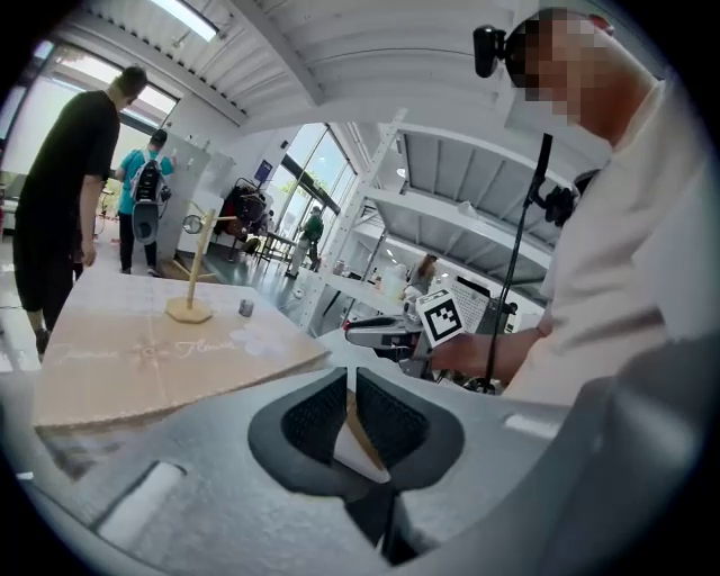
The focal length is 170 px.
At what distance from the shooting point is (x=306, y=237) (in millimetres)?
3581

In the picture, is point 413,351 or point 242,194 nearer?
point 413,351

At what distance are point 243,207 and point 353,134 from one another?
3.76 metres

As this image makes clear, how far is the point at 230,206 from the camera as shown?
99.18 inches

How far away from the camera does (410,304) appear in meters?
0.30

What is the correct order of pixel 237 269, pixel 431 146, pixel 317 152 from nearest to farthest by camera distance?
pixel 431 146 → pixel 237 269 → pixel 317 152

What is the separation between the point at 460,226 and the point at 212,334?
910 mm

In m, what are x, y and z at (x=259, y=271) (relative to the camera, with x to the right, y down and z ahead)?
(-1.948, -0.275, 3.096)

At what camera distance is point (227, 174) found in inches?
86.70

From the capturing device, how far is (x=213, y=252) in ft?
8.76

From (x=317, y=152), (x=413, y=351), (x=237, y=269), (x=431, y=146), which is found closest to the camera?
(x=413, y=351)

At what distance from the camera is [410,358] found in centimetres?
26.7

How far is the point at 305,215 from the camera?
186.69 inches

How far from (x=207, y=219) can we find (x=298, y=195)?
4.66 metres

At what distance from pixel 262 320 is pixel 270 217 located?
3.72 metres

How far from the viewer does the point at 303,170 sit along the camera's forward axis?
12.842ft

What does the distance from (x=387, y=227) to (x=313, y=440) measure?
1.21 metres

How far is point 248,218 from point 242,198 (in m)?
0.39

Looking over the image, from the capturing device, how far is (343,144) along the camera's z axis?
432.7 centimetres

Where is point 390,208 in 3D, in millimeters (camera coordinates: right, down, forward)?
(164, -376, 780)

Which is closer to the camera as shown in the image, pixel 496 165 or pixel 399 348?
pixel 399 348

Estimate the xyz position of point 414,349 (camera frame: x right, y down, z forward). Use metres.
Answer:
(0.094, 0.106, 0.262)
